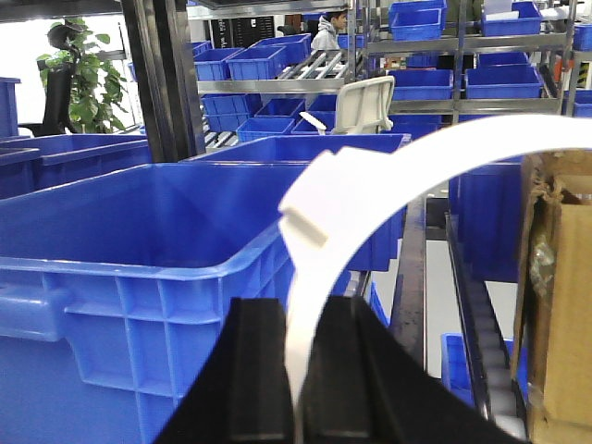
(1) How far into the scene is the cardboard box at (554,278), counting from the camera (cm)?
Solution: roughly 31.3 cm
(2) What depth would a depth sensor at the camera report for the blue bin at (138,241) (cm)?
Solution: roughly 66.7 cm
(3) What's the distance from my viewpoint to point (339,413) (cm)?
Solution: roughly 7.8 cm
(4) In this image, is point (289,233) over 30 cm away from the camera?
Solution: no
